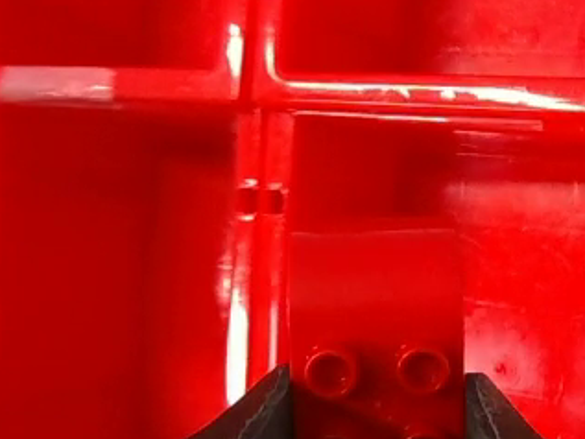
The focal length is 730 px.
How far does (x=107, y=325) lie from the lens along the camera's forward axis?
0.322 m

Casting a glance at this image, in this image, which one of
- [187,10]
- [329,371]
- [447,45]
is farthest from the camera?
[187,10]

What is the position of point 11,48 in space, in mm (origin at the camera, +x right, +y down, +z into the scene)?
(-96, -58, 277)

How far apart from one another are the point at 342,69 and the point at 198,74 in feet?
0.143

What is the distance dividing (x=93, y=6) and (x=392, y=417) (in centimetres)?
23.0

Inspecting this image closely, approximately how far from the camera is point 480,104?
182 millimetres

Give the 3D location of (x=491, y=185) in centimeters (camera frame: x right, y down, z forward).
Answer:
(7.2, -1.2, 25.7)

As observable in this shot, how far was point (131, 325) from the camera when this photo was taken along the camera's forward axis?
33.3 centimetres

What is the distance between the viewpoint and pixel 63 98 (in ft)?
0.812

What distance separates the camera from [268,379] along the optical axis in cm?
13.7

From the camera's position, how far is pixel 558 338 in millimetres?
244

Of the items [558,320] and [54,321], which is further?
[54,321]

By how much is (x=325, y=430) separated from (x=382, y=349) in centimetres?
1.9

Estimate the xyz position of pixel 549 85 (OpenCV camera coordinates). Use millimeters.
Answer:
(62, -33, 174)

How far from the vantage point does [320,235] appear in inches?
5.55

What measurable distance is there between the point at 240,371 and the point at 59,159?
12.0cm

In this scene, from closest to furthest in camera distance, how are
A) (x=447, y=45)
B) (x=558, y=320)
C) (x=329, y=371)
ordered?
(x=329, y=371)
(x=558, y=320)
(x=447, y=45)

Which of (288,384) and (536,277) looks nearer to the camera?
(288,384)

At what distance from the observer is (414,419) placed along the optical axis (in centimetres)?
13.0

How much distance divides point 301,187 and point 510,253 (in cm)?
8.6

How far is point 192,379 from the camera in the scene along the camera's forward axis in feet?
1.068

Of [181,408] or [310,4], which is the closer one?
[310,4]
